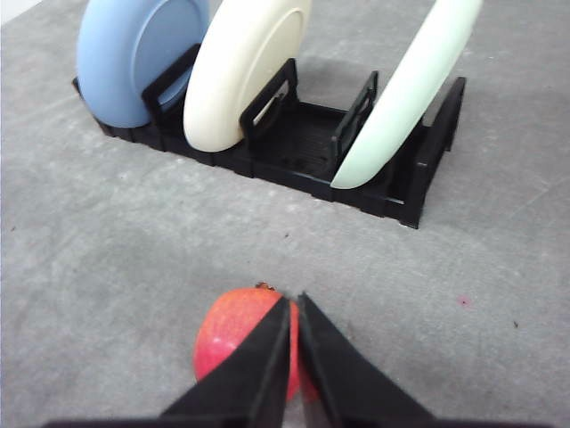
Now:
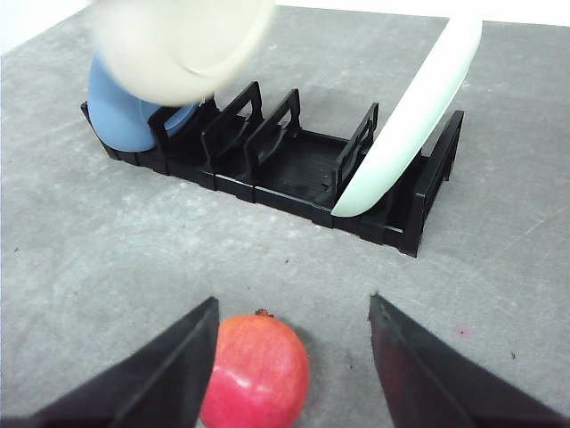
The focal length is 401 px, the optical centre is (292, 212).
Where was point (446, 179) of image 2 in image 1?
[448, 149]
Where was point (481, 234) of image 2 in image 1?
[483, 205]
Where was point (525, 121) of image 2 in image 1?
[529, 89]
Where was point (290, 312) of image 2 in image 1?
[291, 285]
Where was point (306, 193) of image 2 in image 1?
[305, 167]
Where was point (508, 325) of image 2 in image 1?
[511, 294]
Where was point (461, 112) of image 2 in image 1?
[463, 81]
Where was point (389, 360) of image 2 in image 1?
on the gripper
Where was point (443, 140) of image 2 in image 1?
[445, 109]
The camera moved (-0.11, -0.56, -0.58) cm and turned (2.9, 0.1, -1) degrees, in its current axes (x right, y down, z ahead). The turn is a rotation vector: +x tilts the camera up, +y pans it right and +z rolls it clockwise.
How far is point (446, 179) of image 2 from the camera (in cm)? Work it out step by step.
Same point in image 1: (448, 149)
Lens distortion: small
Without the rotation = (448, 149) rotated by (-2.9, -0.1, 1) degrees = (447, 172)
Parallax in y = 172 - 179 = -7 px, too small to triangulate
Depth ≈ 41.5 cm
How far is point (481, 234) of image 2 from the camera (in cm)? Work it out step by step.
Same point in image 1: (483, 205)
Lens distortion: small
Without the rotation = (483, 205) rotated by (-2.9, -0.1, 1) degrees = (482, 229)
Parallax in y = 229 - 234 = -5 px, too small to triangulate
Depth ≈ 36.7 cm
